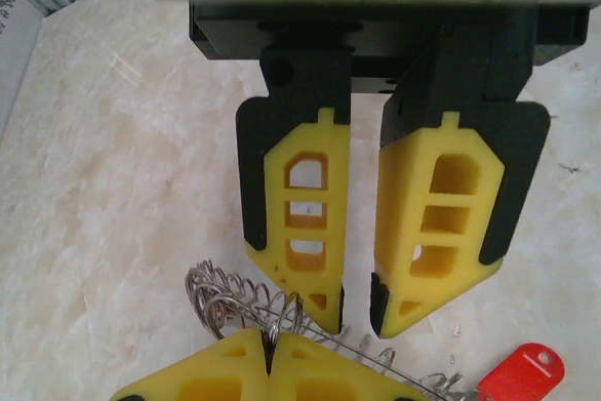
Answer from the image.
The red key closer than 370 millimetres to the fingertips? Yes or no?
yes
